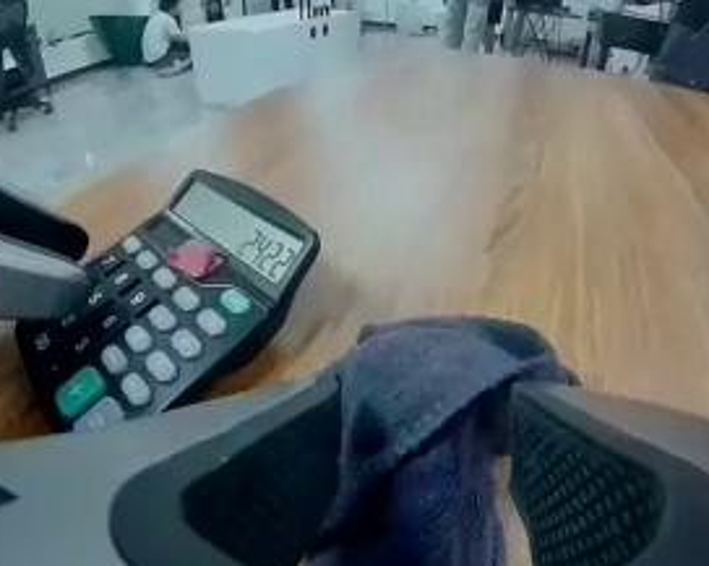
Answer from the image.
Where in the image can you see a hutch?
No hutch in view.

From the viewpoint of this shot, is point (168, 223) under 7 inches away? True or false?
False.

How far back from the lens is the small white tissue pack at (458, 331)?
No small white tissue pack in this image.

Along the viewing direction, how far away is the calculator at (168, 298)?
7.4 inches.

